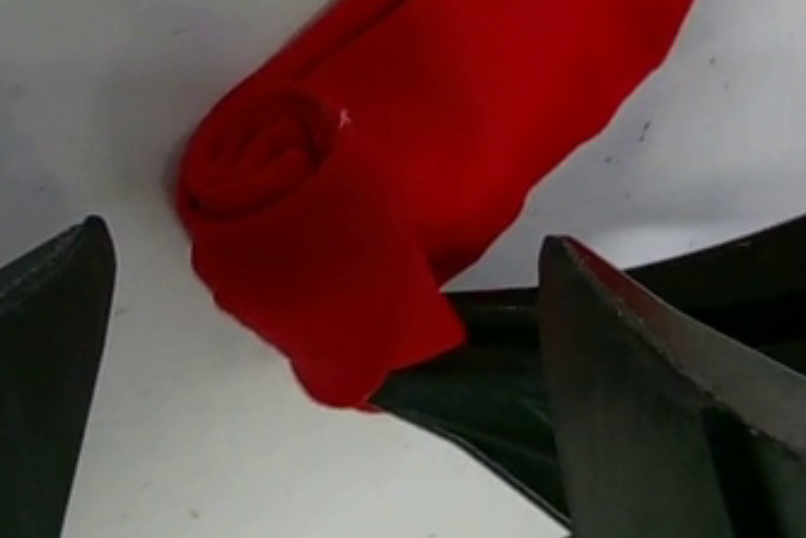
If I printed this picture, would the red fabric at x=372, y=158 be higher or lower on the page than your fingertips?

higher

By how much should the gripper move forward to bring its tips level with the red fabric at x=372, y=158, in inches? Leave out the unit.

1.3

